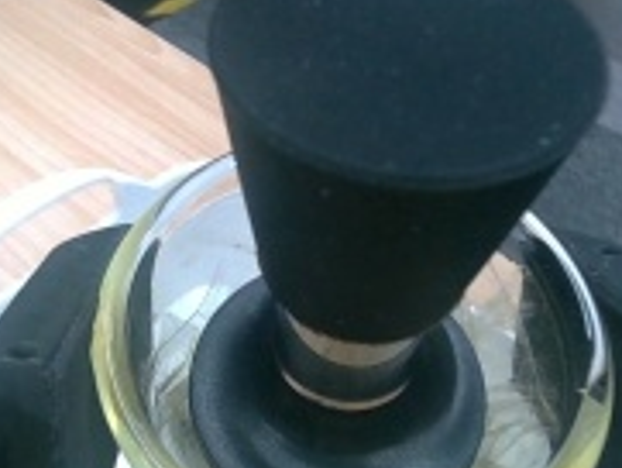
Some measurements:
- What's the camera depth reading for the surface at x=324, y=373?
- About 64 mm.
- The surface at x=80, y=414 is less than 140 mm from camera, true?
- Yes.
- Distance of the surface at x=620, y=449 from camera < 160 mm?
- Yes.
- Could you estimate how far the surface at x=572, y=394 is from the camera?
- About 71 mm.
- Please report the distance between the lens and the surface at x=455, y=390.
- About 72 mm.
